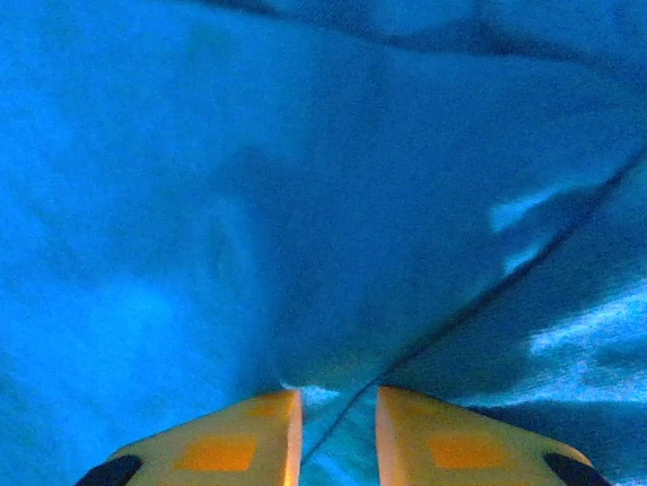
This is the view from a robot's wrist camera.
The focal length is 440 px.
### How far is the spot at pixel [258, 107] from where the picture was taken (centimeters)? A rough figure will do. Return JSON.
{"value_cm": 9}

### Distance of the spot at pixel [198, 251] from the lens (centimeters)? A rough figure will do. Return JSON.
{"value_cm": 9}

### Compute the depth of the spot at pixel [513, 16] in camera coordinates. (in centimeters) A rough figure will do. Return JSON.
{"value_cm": 7}

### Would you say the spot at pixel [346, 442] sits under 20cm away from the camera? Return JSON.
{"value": true}

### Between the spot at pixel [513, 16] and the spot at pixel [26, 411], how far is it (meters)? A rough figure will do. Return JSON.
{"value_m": 0.16}

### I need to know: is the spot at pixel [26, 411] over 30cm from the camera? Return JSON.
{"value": false}

